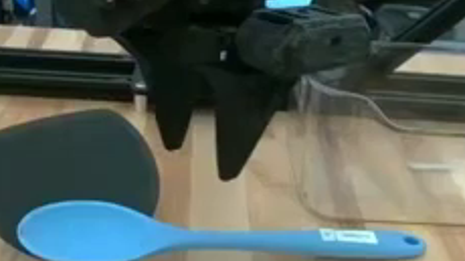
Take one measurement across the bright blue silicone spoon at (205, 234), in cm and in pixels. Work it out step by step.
Actual size ≈ 27.1 cm
Edges: (19, 234), (413, 234)
Size in the image = 413 − 19 = 394 px
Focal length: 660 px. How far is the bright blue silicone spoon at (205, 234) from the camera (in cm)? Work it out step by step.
Depth = focal length × actual size ÷ size in the image = 660 × 27.1 ÷ 394 = 45.4 cm
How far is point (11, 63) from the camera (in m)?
0.673
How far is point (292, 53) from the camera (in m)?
0.279
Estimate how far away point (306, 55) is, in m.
0.280
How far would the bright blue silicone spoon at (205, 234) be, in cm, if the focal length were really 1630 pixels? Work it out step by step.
Depth = focal length × actual size ÷ size in the image = 1630 × 27.1 ÷ 394 = 112.1 cm
